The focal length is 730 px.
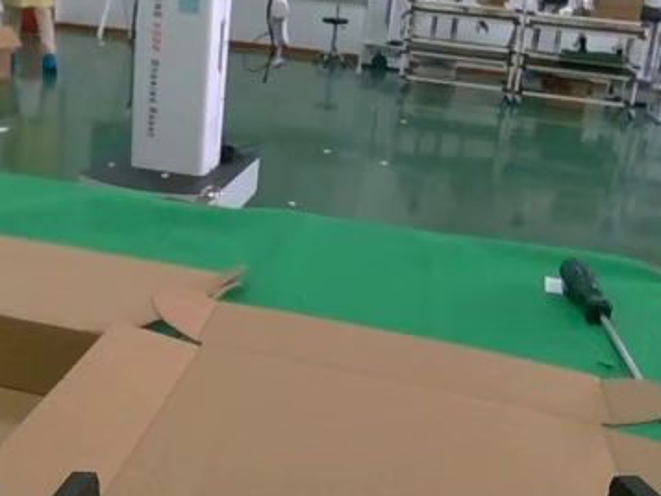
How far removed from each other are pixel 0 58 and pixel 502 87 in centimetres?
405.5

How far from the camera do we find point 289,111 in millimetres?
4828

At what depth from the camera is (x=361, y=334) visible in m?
0.455

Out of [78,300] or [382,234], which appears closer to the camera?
[78,300]

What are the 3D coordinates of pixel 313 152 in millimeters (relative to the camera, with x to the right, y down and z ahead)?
(-95, -531, 3998)

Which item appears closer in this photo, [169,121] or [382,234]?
[382,234]

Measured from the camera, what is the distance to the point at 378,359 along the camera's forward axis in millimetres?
434

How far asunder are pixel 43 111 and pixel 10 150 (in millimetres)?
814

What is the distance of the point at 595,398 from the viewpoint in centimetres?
42.9

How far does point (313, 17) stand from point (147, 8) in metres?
4.377

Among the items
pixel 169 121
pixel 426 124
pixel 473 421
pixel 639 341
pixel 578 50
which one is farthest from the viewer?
pixel 578 50

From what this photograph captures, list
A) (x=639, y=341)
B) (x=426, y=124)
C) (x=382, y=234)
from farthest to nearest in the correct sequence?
(x=426, y=124), (x=382, y=234), (x=639, y=341)

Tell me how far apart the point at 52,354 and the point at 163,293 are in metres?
0.077

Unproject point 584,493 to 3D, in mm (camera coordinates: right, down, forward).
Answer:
(120, 116, 359)

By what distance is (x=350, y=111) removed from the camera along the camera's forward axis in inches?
197.48

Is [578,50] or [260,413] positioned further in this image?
[578,50]

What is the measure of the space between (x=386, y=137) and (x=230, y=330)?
411.0 cm

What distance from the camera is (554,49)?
19.717 feet

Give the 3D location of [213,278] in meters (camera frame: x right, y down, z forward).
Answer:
(-0.102, 0.026, 0.632)

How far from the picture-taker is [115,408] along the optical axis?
1.181 feet

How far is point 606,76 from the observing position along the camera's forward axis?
5.958 metres

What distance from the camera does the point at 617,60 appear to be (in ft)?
19.359

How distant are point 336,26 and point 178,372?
20.755ft
